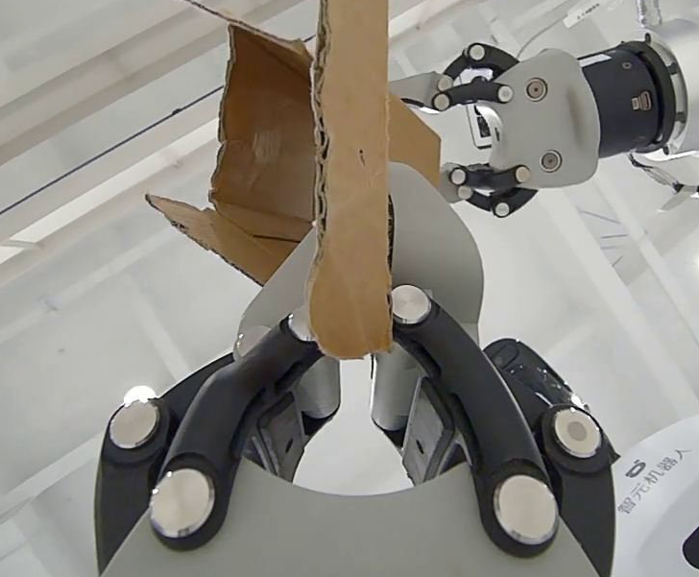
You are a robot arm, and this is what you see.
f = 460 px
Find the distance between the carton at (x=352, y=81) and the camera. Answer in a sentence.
It's roughly 0.08 m from the lens.
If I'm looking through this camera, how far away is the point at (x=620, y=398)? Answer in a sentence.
It's 4.32 m away.
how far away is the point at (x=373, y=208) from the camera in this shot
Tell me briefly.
0.08 m, roughly.
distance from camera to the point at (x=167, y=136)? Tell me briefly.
Looks like 3.23 m.
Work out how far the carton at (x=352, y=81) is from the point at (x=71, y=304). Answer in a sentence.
It's about 4.50 m.
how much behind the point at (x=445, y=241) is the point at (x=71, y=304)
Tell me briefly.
Something like 3.84 m.
